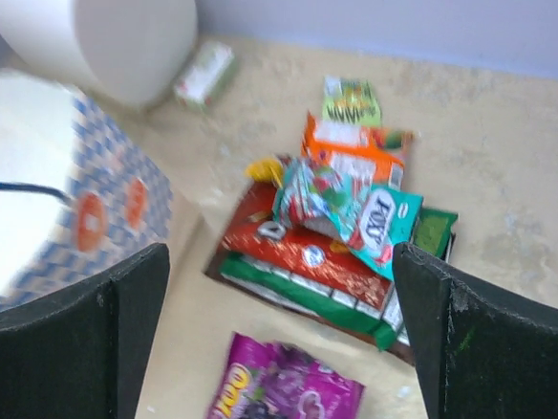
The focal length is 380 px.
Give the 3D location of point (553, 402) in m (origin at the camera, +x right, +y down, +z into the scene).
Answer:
(0.047, 0.033, 0.063)

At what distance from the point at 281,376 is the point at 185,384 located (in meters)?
0.14

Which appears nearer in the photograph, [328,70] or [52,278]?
[52,278]

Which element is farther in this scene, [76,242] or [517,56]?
[517,56]

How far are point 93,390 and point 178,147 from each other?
543 mm

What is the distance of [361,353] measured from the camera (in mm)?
441

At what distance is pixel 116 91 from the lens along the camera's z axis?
54.0cm

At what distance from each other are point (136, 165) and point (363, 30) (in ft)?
1.47

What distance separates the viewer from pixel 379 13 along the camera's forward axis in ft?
1.89

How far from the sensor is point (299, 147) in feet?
1.87

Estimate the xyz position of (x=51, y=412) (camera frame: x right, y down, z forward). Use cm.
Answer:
(-4.7, 4.2, 7.6)

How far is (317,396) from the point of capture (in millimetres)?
370

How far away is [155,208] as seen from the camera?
15.44 inches

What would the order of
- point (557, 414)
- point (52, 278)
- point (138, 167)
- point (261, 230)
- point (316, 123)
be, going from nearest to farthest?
point (557, 414) → point (52, 278) → point (138, 167) → point (261, 230) → point (316, 123)

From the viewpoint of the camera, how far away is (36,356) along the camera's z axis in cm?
7.0

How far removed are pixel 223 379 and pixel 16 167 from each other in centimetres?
27.3

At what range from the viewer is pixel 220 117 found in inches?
24.25

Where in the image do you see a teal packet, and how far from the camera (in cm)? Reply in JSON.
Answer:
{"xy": [382, 220], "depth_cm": 43.2}
